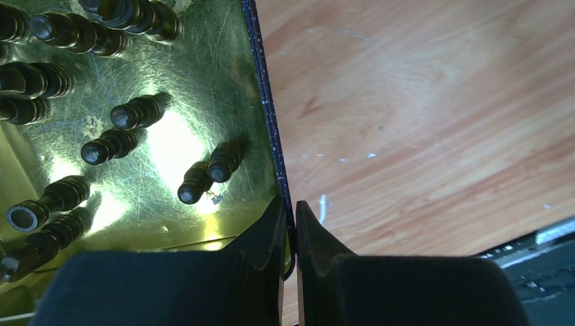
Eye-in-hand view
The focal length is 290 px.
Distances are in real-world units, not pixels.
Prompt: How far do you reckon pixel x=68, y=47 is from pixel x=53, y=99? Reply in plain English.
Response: Pixel x=68, y=47 and pixel x=53, y=99 are 38 millimetres apart.

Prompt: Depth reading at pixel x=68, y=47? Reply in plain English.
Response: Looking through the camera, pixel x=68, y=47 is about 131 millimetres away.

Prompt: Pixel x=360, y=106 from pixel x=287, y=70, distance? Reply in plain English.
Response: The actual distance between pixel x=360, y=106 and pixel x=287, y=70 is close to 71 millimetres.

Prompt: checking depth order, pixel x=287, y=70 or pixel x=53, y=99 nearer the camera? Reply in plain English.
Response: Comparing pixel x=287, y=70 and pixel x=53, y=99, the smaller distance from the camera belongs to pixel x=53, y=99.

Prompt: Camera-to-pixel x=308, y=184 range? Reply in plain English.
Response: From the viewpoint of this photo, pixel x=308, y=184 is 282 millimetres away.

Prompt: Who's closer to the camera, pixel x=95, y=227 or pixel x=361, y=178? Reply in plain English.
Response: Checking pixel x=95, y=227 against pixel x=361, y=178, the one with less depth is pixel x=95, y=227.

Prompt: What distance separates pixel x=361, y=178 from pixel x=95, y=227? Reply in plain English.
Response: distance from pixel x=361, y=178 to pixel x=95, y=227 is roughly 209 millimetres

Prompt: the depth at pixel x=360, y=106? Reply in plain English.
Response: The camera's distance to pixel x=360, y=106 comes out to 255 millimetres.

